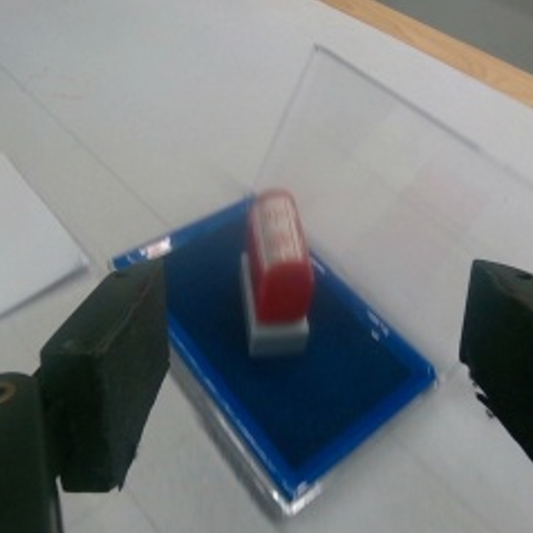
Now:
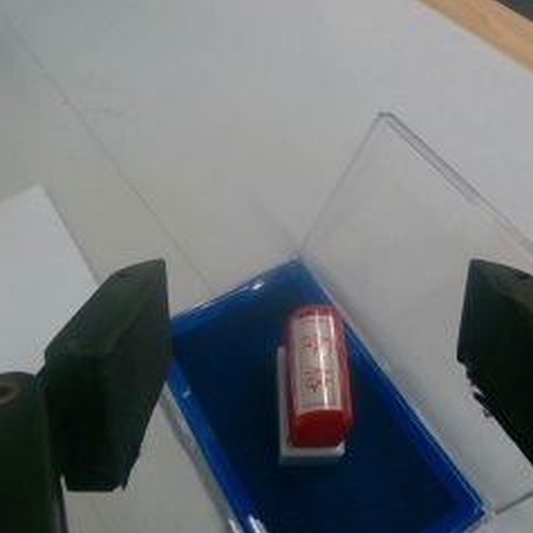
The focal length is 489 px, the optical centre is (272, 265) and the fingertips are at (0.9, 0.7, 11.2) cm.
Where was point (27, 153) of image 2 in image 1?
out of view
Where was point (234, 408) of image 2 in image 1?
[204, 314]
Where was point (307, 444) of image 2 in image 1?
[274, 318]
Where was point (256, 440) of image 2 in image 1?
[226, 335]
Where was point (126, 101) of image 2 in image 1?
[81, 88]
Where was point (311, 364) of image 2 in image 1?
[273, 230]
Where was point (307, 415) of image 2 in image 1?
[272, 272]
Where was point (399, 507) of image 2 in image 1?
[362, 381]
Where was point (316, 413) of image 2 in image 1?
[280, 267]
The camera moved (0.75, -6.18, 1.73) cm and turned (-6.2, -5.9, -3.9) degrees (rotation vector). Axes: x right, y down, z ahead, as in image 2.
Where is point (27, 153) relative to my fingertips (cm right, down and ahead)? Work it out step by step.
Match in image 1: out of view, so can't triangulate
Depth ≈ 29.5 cm
Right of the camera = (x − centre x) × depth / focal length = (27 − 272) × 29.5 / 489 = -14.8 cm
Down from the camera = (y − centre y) × depth / focal length = (153 − 265) × 29.5 / 489 = -6.8 cm
From the fingertips = (right, down, depth) − fingertips = (-14.8, -6.8, 29.5) − (0.9, 0.7, 11.2) = (-15.7, -7.5, 18.3) cm
Between the fingers? no
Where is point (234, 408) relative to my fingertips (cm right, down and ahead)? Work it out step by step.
Match in image 1: (204, 314)
Lens distortion: small
Corrected for the turn = (204, 314) rotated by (6.2, 5.9, 3.9) degrees = (254, 258)
Disparity in y = 258 − 408 = -150 px
Pixels from centre = 258 − 265 = -7 px
Depth = (focal length × move down − pixels from centre × move ahead) / disparity = (489 × (-6.18) − (-7) × 1.73) / (-150) = (-3022.02 − (-12.11)) / (-150) = -3009.91 / (-150) = 20.1 cm
Right of the camera = (x − centre x) × depth / focal length = (234 − 272) × 20.1 / 489 = -1.6 cm
Down from the camera = (y − centre y) × depth / focal length = (408 − 265) × 20.1 / 489 = 5.9 cm
From the fingertips = (right, down, depth) − fingertips = (-1.6, 5.9, 20.1) − (0.9, 0.7, 11.2) = (-2.5, 5.2, 8.9) cm
Between the fingers? no
